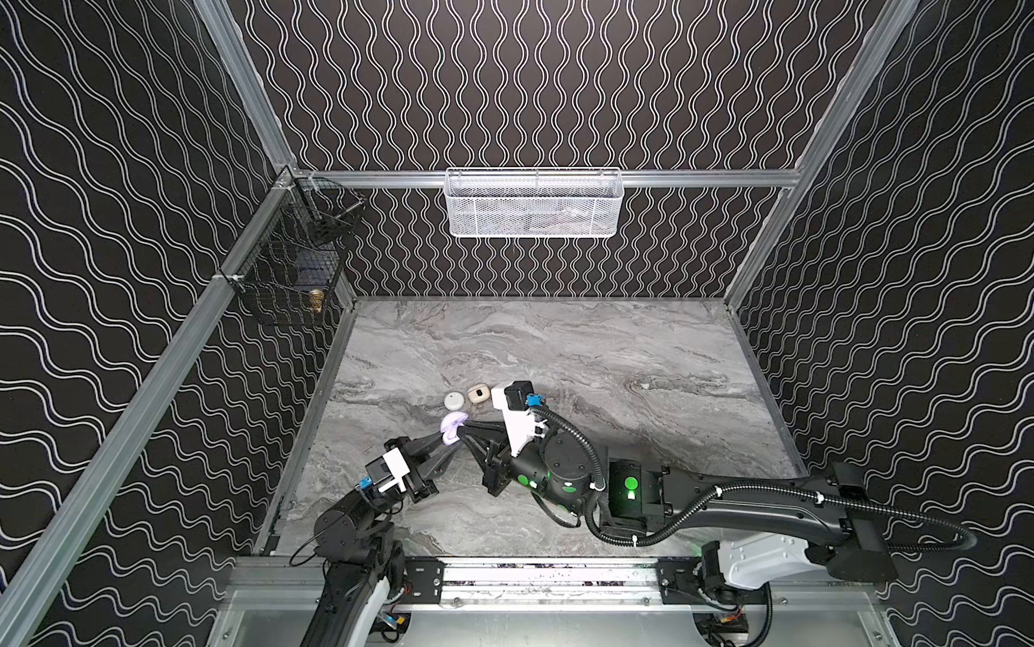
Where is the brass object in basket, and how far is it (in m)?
(316, 295), 0.831 m
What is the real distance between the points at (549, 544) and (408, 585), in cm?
27.6
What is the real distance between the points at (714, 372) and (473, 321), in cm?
67.5
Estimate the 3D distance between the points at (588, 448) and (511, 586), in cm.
53.2
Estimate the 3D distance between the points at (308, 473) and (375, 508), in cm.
39.7
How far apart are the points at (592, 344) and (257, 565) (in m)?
0.899
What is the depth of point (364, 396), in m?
1.019
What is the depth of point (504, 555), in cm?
79.4
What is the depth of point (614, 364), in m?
1.088
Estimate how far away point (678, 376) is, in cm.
105.6
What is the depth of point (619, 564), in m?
0.792
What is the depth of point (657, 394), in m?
1.024
